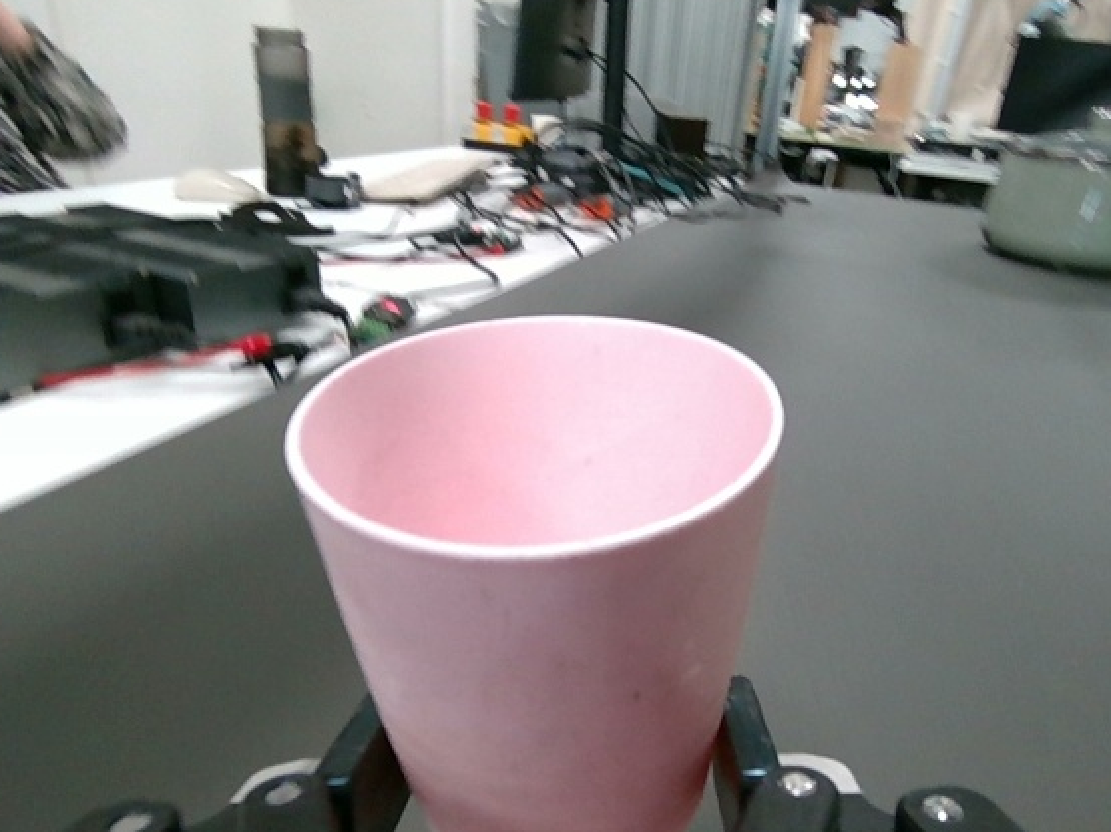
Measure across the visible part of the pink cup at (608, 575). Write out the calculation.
Real size ≈ 5.8 cm
Opposite edges: (361, 666), (763, 519)
Apparent size = √((763 - 361)² + (666 - 519)²) = 428 px
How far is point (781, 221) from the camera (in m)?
1.18
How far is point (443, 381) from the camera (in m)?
0.14
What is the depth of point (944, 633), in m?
0.32
